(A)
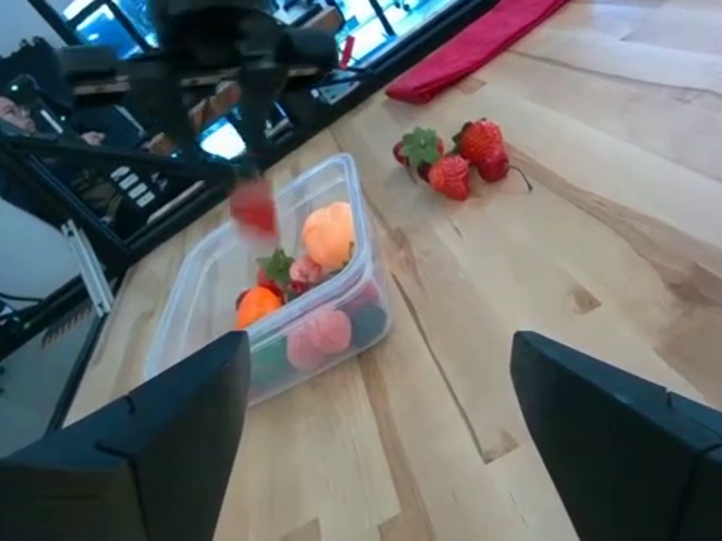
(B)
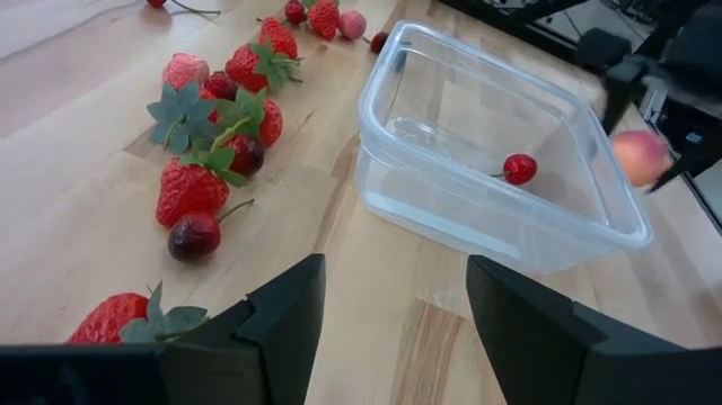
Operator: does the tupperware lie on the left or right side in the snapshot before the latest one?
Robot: Left
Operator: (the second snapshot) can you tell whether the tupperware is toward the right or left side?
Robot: Right
